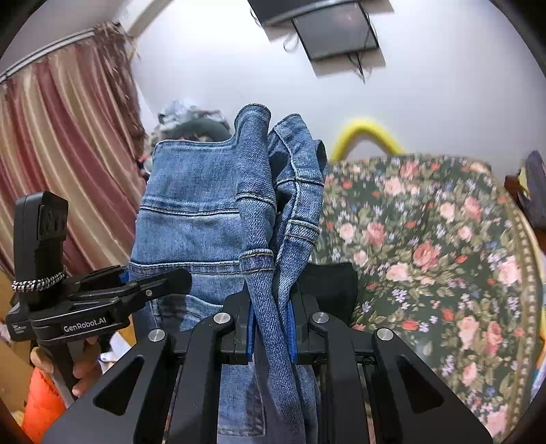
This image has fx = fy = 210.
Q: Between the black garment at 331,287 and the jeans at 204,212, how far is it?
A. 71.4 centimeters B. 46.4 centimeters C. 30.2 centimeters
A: C
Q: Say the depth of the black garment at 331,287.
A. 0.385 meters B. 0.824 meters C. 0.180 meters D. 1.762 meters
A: A
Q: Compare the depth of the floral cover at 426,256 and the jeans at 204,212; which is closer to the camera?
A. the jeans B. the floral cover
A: A
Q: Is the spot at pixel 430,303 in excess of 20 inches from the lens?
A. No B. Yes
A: A
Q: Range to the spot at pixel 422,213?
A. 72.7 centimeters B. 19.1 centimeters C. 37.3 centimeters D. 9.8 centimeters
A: C
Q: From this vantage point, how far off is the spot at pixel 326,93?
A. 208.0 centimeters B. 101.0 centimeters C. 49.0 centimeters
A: B
